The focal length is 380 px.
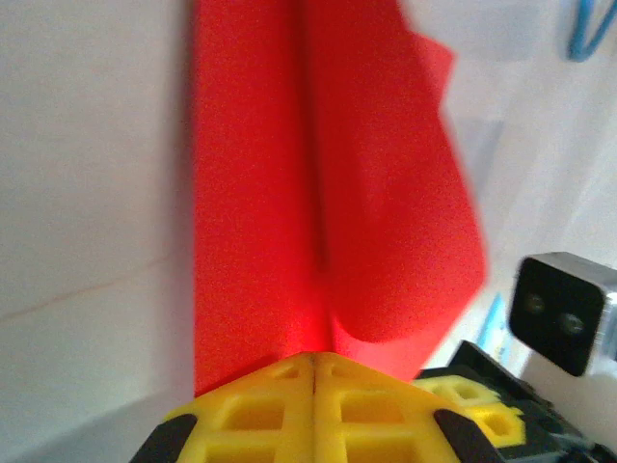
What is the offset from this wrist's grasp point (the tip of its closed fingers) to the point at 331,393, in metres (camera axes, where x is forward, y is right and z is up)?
(-0.023, 0.003, 0.005)

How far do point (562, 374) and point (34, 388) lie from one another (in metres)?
0.189

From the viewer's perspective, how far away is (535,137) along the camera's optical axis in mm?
296

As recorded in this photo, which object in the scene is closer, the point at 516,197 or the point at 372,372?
the point at 372,372

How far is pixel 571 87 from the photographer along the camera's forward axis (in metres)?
0.350

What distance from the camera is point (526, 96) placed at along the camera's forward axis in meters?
0.235

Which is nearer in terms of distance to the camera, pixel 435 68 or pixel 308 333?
pixel 308 333

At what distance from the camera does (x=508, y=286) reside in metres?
0.440

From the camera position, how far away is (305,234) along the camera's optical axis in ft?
0.292

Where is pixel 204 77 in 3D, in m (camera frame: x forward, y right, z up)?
(0.061, -0.017, 0.025)

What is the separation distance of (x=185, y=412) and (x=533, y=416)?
14.6 cm

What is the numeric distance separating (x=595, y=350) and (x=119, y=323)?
0.169 metres

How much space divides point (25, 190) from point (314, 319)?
0.221 feet

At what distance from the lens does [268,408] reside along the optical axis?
0.072 metres

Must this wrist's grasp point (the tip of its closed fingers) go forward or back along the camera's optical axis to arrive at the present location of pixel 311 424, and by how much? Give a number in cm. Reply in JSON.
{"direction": "back", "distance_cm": 3.2}

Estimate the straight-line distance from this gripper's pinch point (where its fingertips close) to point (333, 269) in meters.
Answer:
0.026

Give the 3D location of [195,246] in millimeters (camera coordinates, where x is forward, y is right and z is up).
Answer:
(72, -21, -3)

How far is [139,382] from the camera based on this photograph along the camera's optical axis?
2.85 inches

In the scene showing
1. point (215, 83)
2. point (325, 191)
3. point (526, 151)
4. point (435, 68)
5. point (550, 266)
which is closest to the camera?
point (215, 83)

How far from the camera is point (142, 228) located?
6.3cm

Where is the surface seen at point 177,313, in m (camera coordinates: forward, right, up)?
(0.074, -0.026, -0.016)

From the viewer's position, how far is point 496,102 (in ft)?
0.624

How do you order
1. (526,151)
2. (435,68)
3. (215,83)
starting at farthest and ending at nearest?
(526,151) → (435,68) → (215,83)

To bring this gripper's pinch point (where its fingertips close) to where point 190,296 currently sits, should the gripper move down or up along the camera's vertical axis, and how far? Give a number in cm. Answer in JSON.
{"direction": "up", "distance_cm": 2.2}

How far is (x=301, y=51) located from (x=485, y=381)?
16.3cm

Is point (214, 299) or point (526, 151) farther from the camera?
point (526, 151)

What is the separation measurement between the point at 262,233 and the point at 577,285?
13.9cm
